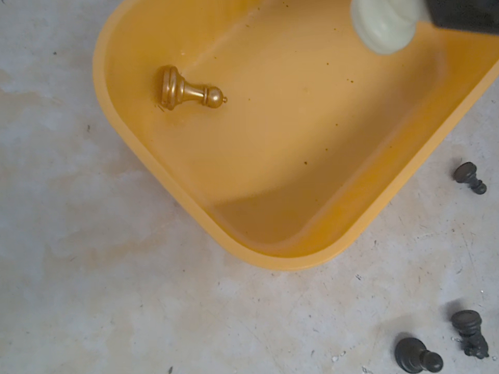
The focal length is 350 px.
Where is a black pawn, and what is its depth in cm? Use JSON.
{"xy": [412, 355], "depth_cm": 21.7}
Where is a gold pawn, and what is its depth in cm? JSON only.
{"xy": [181, 91], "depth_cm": 22.4}
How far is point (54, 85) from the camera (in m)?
0.232
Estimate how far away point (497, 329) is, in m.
0.239
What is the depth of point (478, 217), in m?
0.253
